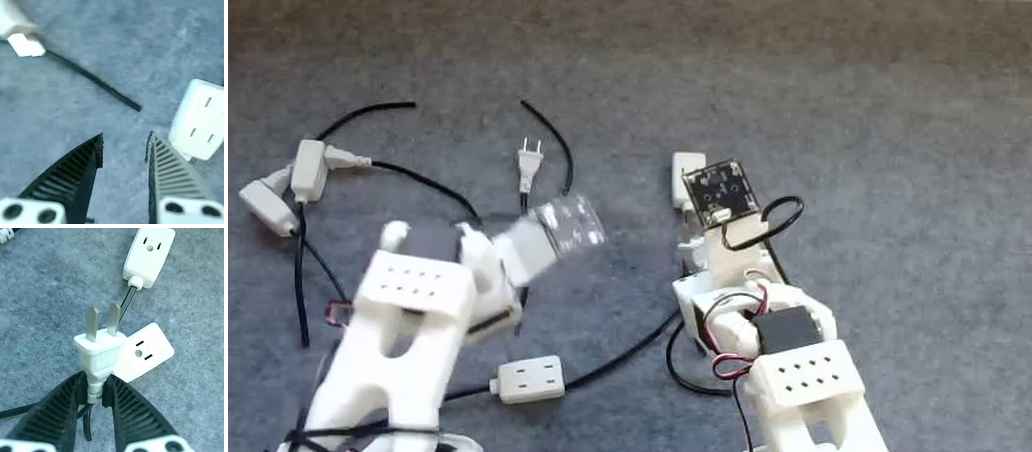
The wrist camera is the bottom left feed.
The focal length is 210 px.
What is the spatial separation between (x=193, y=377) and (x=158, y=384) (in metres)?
0.03

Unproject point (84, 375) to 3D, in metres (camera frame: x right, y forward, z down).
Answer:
(-0.016, 0.118, 0.020)

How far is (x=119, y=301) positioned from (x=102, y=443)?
113mm

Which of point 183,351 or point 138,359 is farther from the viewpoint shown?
point 183,351

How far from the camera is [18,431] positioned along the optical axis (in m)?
0.08

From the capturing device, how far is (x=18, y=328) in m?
0.17

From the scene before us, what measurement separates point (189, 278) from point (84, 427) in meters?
0.15

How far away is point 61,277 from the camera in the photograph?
0.17 meters

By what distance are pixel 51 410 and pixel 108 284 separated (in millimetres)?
117

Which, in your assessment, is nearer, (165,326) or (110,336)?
(110,336)

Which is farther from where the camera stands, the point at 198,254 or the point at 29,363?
the point at 198,254

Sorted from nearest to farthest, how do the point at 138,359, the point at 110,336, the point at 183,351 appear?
the point at 110,336 → the point at 138,359 → the point at 183,351

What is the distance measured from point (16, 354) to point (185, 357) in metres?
0.14

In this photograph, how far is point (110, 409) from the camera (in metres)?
0.16

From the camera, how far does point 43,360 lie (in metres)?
0.17

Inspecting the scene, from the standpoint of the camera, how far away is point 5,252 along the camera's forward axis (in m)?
0.17

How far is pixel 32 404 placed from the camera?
0.516 feet

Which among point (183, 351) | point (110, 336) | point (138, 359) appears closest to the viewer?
point (110, 336)

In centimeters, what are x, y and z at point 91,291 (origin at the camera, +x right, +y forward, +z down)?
(-1.7, 17.5, -4.0)

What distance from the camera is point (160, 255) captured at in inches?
6.47

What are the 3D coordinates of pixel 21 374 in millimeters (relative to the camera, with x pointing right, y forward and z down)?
(-70, 163, 26)

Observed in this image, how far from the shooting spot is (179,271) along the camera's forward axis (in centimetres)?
18.4

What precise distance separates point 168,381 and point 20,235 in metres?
0.17
